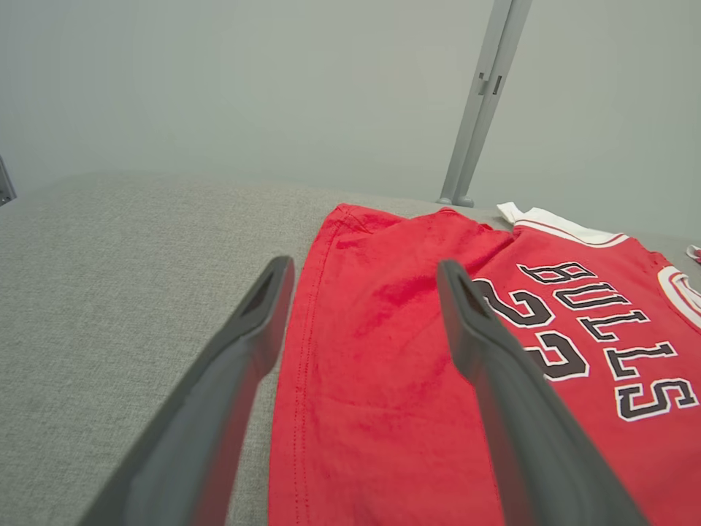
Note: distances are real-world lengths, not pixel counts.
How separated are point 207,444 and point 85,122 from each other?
2.712 ft

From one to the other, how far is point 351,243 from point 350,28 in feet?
1.531

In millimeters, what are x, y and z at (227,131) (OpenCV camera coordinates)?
(-237, -255, 682)

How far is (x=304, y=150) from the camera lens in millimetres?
707

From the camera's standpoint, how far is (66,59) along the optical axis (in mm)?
596

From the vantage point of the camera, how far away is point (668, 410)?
222mm

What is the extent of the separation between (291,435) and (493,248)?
0.773 feet

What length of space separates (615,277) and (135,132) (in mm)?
795

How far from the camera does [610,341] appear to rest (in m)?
0.261

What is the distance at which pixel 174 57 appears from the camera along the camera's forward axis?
0.603 meters

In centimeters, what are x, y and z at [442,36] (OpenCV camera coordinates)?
(16.1, -39.8, 60.2)

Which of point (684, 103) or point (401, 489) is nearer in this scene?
point (401, 489)

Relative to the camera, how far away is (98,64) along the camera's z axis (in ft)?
1.982

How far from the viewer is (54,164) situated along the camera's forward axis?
71.0 centimetres

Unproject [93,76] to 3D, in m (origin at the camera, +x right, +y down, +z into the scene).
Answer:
(-0.459, -0.335, 0.615)

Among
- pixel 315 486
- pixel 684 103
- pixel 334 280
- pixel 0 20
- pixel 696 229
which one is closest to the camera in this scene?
pixel 315 486

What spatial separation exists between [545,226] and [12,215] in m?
0.547

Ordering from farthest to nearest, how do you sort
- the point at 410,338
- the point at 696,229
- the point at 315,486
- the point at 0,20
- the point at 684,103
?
the point at 696,229 → the point at 684,103 → the point at 0,20 → the point at 410,338 → the point at 315,486

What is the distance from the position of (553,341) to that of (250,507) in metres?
0.223

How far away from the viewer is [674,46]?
618 mm

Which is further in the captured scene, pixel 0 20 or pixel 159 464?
pixel 0 20

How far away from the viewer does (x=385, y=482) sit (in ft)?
0.556
